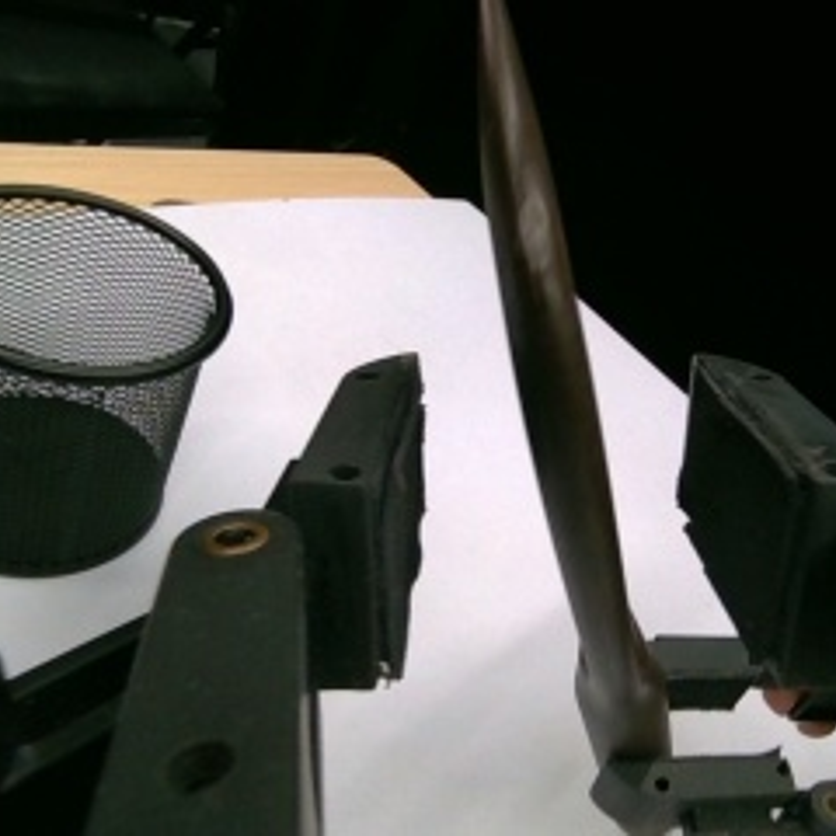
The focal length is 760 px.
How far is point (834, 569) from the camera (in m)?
0.081
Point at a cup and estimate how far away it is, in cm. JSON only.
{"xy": [67, 304], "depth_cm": 26.2}
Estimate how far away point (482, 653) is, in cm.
31.8
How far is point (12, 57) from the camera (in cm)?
89.0
